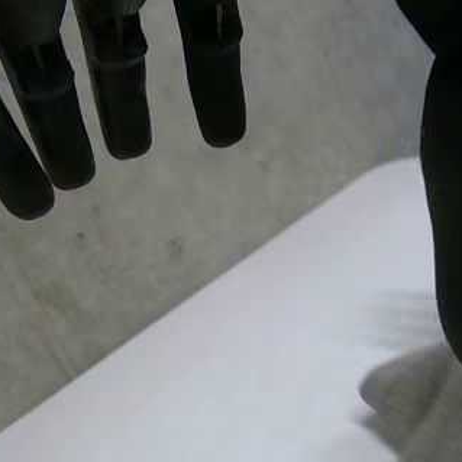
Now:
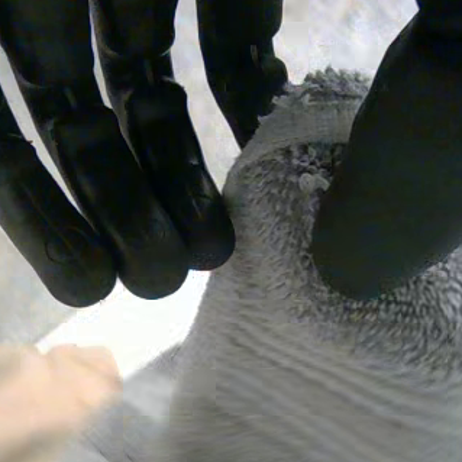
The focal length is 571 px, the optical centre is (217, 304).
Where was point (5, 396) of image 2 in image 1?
out of view
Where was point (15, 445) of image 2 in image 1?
out of view
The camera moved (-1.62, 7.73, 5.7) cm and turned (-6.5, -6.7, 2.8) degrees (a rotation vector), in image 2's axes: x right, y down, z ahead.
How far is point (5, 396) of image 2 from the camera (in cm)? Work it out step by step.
Match in image 1: out of view, so can't triangulate
Estimated depth ≈ 33.6 cm
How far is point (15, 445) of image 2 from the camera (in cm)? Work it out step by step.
Match in image 1: out of view, so can't triangulate
Estimated depth ≈ 31.1 cm
